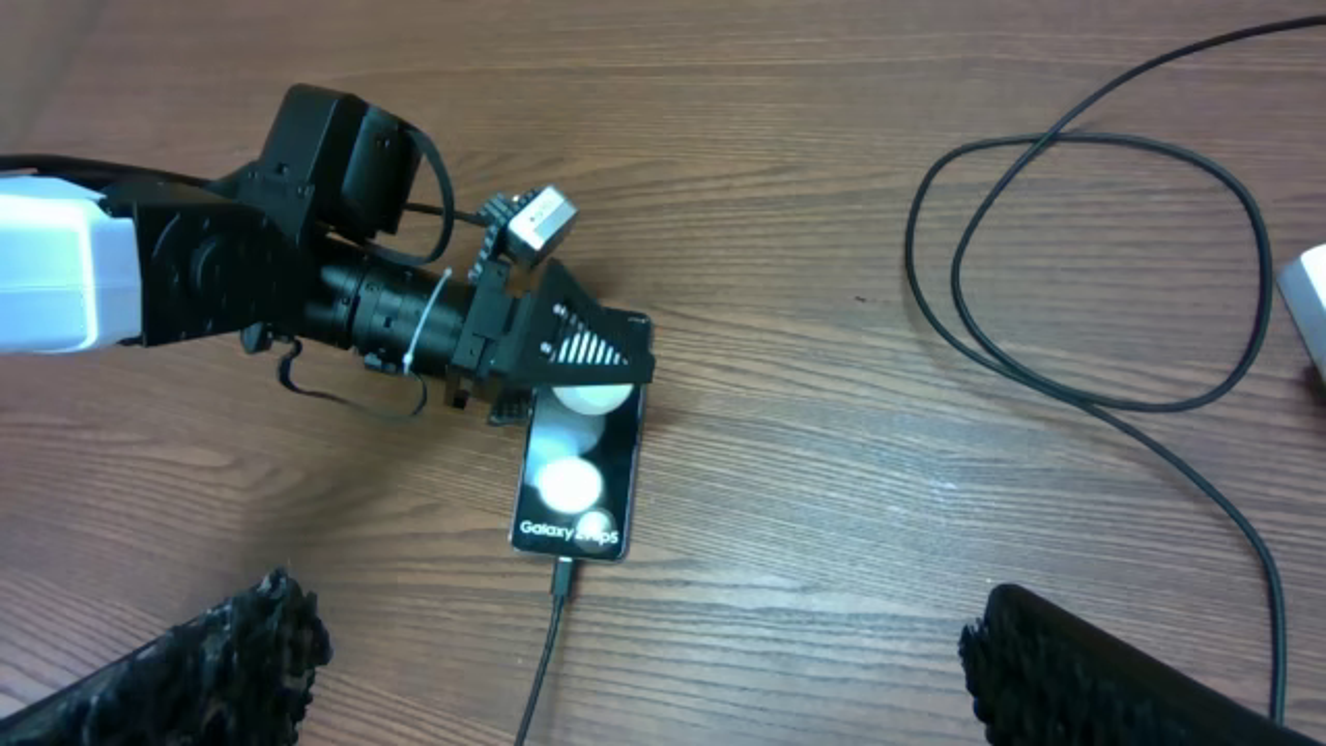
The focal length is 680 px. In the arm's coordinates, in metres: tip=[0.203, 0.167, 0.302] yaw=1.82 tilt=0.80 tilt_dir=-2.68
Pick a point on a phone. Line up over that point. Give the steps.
Phone: pixel (583, 446)
Spot straight below the gripper: (780, 618)
Offset right in the picture ≈ -0.116 m
Offset up in the picture ≈ 0.102 m
Picture right, in the arm's axes = (cos(yaw), sin(yaw)) = (cos(1.82), sin(1.82)) = (-0.247, 0.969)
Picture up, in the arm's axes = (-sin(yaw), cos(yaw)) = (-0.969, -0.247)
Move = offset right * picture right + offset up * picture up = -0.116 * (-0.247, 0.969) + 0.102 * (-0.969, -0.247) = (-0.070, -0.138) m
New position = tip + move = (0.203, 0.167) + (-0.070, -0.138) = (0.133, 0.029) m
Length of the move = sqrt((-0.070)^2 + (-0.138)^2) = 0.155 m
Already lined up (within 0.02 m)? 0.155 >= 0.02, so no
